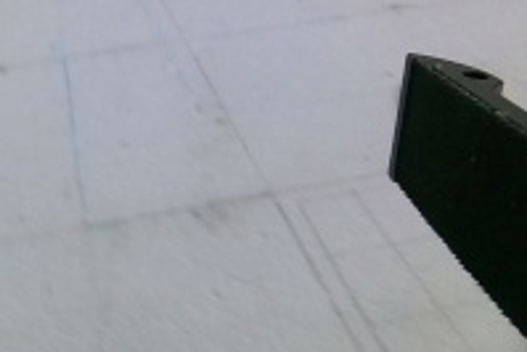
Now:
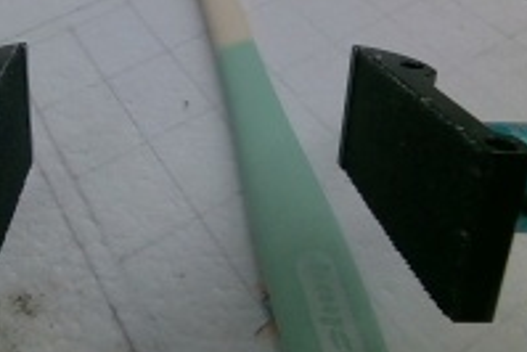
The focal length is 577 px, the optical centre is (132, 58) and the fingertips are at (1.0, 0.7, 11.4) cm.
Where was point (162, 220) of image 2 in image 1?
out of view
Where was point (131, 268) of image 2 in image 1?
out of view
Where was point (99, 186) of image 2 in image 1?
[396, 338]
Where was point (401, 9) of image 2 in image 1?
out of view
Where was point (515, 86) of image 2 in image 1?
out of view
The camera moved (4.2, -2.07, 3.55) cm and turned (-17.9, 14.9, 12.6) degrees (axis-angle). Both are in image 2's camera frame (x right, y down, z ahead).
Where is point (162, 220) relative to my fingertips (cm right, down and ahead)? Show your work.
In image 1: out of view, so can't triangulate
Depth by eye ≈ 12.9 cm
Right of the camera = (x - centre x) × depth / focal length = (162 - 132) × 12.9 / 577 = 0.7 cm
Down from the camera = (y - centre y) × depth / focal length = (220 - 58) × 12.9 / 577 = 3.6 cm
Offset = (right, down, depth) - fingertips = (0.7, 3.6, 12.9) - (1.0, 0.7, 11.4) = (-0.3, 2.9, 1.5) cm
Is that point where the fingertips would close? no
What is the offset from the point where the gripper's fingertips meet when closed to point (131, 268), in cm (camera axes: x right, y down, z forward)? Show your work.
In image 1: out of view, so can't triangulate
Depth by eye ≈ 12.2 cm
Right of the camera = (x - centre x) × depth / focal length = (131 - 132) × 12.2 / 577 = 0.0 cm
Down from the camera = (y - centre y) × depth / focal length = (268 - 58) × 12.2 / 577 = 4.4 cm
Offset = (right, down, depth) - fingertips = (0.0, 4.4, 12.2) - (1.0, 0.7, 11.4) = (-1.0, 3.7, 0.8) cm
Is that point where the fingertips would close? no
